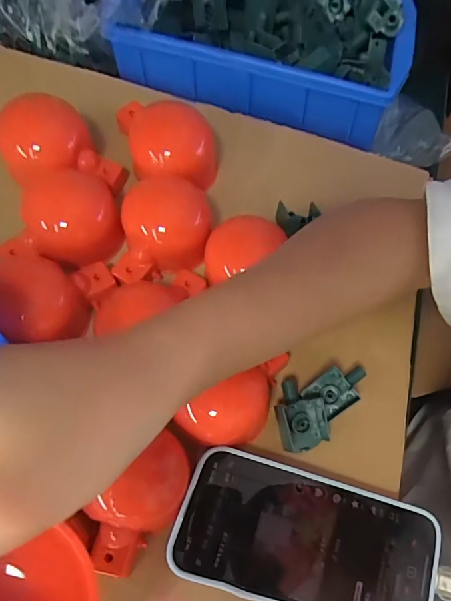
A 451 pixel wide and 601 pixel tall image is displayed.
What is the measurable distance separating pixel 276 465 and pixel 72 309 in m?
0.16

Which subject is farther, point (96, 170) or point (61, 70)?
point (61, 70)

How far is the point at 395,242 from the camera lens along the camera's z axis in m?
0.26

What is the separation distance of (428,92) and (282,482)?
50.7cm

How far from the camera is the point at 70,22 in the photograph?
41.0 cm

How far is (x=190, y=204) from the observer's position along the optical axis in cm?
32.6

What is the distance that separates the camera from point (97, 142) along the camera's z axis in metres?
0.39

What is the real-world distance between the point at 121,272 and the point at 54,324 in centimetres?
5.6

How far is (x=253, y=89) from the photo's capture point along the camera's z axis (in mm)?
409

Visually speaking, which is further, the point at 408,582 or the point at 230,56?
the point at 230,56

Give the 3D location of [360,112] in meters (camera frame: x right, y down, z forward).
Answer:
(0.115, -0.147, 0.394)

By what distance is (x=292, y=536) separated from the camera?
219 mm

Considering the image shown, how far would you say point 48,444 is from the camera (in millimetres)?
112

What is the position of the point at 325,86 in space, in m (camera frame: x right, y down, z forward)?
(0.082, -0.159, 0.382)

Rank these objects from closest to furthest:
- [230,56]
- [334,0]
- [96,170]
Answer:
[96,170] < [230,56] < [334,0]

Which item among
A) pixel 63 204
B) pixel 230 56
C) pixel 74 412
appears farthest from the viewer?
pixel 230 56

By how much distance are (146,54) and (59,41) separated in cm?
7.3

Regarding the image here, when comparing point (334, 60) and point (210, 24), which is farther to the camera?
point (210, 24)

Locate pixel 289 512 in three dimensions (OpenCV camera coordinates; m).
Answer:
(0.036, 0.121, 0.227)

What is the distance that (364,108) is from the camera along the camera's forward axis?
1.277ft

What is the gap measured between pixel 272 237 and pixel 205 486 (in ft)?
0.55

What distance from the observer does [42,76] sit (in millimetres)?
412

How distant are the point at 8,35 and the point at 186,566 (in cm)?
43.1
